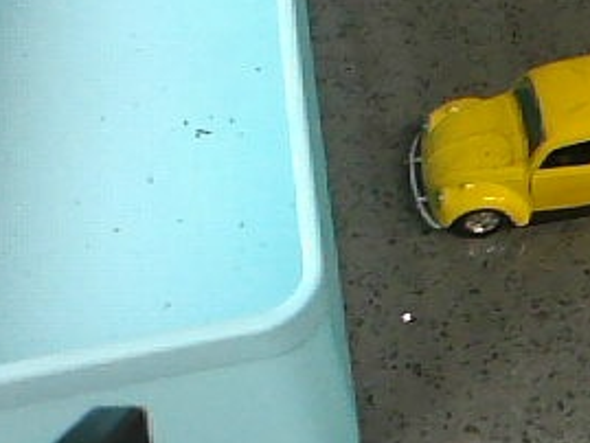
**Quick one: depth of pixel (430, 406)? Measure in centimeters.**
about 32.2 centimeters

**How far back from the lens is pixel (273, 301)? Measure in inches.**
about 13.9 inches

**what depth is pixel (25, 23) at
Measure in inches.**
about 18.1 inches

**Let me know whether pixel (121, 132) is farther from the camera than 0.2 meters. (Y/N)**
Y

